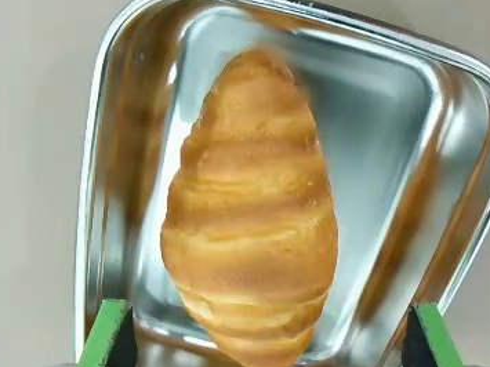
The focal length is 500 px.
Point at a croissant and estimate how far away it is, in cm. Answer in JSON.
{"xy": [251, 209], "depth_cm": 16.9}
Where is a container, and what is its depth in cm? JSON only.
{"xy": [478, 131], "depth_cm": 15.8}
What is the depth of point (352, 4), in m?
0.176
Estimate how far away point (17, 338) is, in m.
0.259
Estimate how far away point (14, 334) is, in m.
0.258
